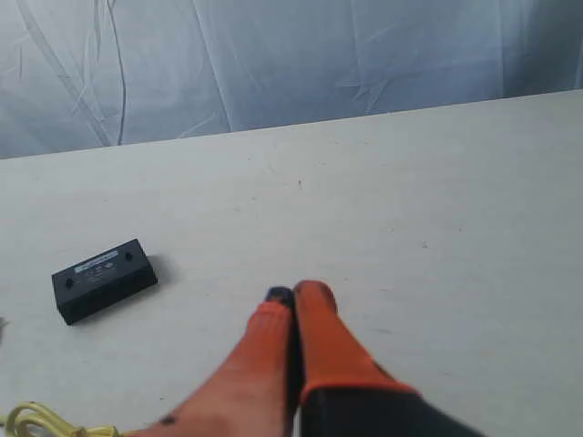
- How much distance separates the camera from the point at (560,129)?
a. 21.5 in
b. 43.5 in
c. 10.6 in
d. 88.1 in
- a
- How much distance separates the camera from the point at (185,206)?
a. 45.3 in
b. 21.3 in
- b
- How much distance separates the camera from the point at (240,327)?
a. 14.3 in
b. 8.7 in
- a
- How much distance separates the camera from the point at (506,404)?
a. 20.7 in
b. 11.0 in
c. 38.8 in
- b
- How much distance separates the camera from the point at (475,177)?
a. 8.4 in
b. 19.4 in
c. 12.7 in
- b
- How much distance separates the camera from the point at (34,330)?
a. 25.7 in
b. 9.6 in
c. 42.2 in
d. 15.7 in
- d
